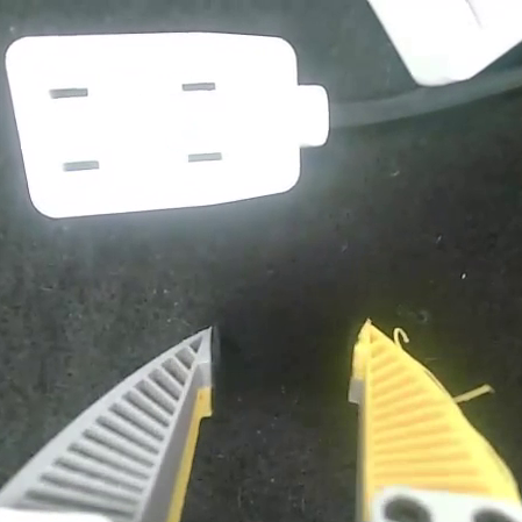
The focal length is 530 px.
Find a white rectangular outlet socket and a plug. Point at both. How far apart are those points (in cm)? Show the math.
White rectangular outlet socket: at (448, 41), depth ≈ 9.3 cm
Plug: at (154, 121), depth ≈ 9.1 cm
Gap in the image plane ≈ 5.3 cm
Depth gap = 9.3 − 9.1 = 0.2 cm
Distance = √(gap in the image plane² + depth gap²) = √(5.3² + 0.2²) = 5.3 cm
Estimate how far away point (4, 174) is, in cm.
11.0
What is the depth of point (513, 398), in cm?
13.4
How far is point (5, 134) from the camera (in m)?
0.108
